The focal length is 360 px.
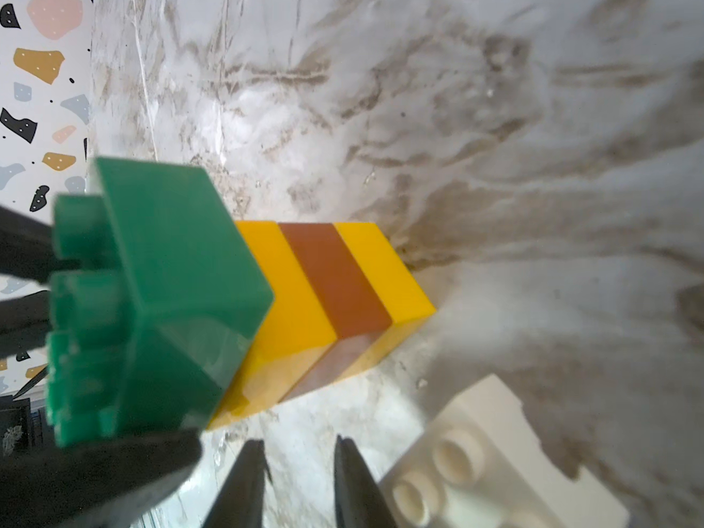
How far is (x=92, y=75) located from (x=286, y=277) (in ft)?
1.562

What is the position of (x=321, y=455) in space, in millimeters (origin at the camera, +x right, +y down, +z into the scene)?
(-13, 68, 138)

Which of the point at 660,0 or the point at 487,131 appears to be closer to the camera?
the point at 660,0

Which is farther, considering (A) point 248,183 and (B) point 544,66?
(A) point 248,183

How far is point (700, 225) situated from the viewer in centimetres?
7.0

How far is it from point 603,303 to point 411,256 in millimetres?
44

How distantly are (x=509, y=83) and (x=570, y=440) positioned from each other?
0.074 m

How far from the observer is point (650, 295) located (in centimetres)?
7.4

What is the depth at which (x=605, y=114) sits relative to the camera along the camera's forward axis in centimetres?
7.7

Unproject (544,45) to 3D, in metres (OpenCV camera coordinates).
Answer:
(0.040, -0.044, 0.083)

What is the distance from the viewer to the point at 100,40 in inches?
13.79

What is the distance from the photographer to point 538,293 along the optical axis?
0.284ft

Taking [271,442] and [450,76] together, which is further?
[271,442]

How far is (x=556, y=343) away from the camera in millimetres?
85

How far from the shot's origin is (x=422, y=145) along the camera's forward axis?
103mm

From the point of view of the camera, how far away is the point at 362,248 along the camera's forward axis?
0.326ft

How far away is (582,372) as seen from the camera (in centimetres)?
8.2

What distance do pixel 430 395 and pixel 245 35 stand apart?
16.1cm

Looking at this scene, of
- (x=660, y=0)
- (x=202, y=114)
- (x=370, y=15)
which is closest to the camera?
(x=660, y=0)

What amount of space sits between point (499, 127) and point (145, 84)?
0.277 meters

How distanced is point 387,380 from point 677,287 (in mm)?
70

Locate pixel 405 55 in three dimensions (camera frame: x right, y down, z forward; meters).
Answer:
(0.015, -0.056, 0.104)

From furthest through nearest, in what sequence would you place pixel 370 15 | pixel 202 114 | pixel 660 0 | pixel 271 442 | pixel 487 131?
pixel 202 114
pixel 271 442
pixel 370 15
pixel 487 131
pixel 660 0
